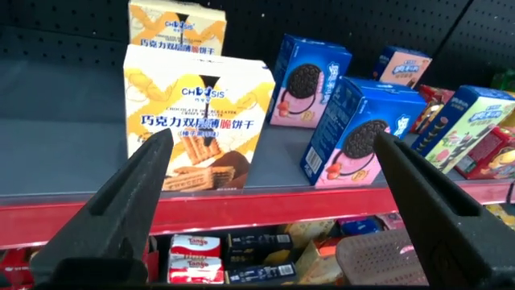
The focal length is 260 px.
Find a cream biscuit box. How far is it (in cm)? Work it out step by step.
Pixel: (199, 95)
Endpoints: (126, 114), (260, 131)
Apparent size = √((260 - 126)² + (131 - 114)²) = 135 px
True size ≈ 11.6 cm
Depth = focal length × true size / apparent size = 260 × 11.6 / 135 = 22.3 cm
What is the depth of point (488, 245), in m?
0.066
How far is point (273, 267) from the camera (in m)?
0.572
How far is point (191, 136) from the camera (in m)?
0.235
